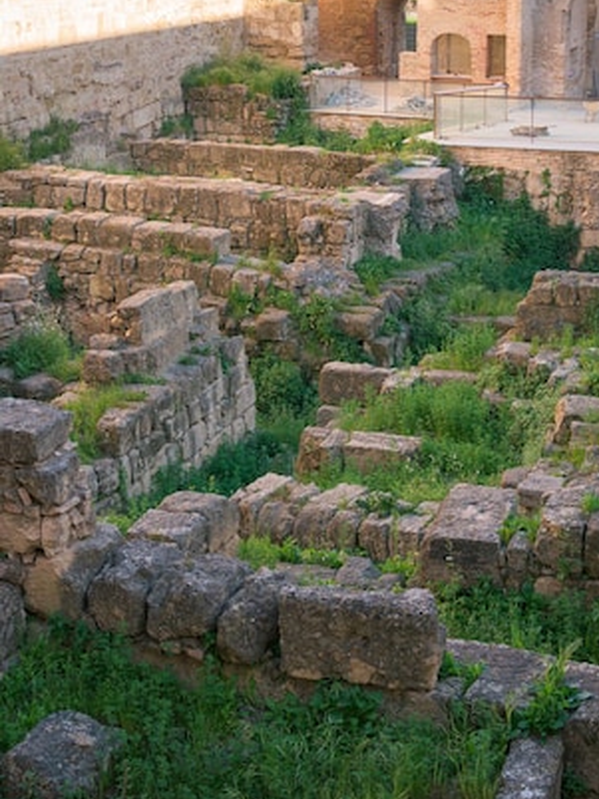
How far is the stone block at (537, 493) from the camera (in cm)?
970.3
